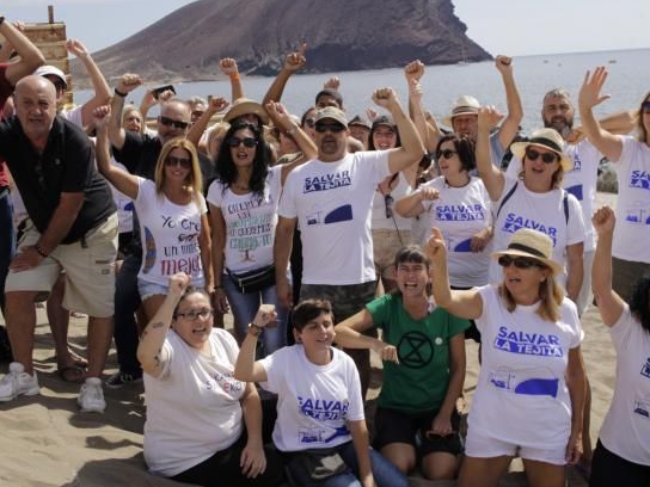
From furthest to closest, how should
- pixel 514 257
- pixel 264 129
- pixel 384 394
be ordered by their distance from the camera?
pixel 264 129, pixel 384 394, pixel 514 257

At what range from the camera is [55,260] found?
5562 millimetres

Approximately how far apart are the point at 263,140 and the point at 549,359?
103 inches

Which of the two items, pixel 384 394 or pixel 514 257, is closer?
pixel 514 257

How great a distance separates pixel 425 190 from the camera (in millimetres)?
5765

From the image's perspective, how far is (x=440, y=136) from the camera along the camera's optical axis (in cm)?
700

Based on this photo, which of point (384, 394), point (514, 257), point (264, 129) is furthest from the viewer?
point (264, 129)

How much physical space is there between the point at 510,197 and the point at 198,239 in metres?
2.26

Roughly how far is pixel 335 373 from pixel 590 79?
2989 millimetres

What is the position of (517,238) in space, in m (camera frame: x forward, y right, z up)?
(4.56, 1.13, 0.03)

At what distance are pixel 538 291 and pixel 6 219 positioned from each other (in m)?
3.81

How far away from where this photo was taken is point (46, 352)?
6863 millimetres

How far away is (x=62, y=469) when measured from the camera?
458cm

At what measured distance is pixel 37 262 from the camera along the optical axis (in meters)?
5.44

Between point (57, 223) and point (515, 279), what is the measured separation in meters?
3.02

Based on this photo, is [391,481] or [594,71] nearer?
[391,481]

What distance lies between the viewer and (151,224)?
5.62 m

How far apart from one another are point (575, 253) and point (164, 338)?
2832 millimetres

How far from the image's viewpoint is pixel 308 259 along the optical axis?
5.67m

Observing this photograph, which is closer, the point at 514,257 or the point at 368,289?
the point at 514,257

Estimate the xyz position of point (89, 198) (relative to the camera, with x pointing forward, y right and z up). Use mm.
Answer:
(5506, -1633, 312)

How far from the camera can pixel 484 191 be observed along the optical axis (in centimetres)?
611

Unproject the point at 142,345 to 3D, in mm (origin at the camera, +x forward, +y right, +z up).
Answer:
(4552, -1039, -582)
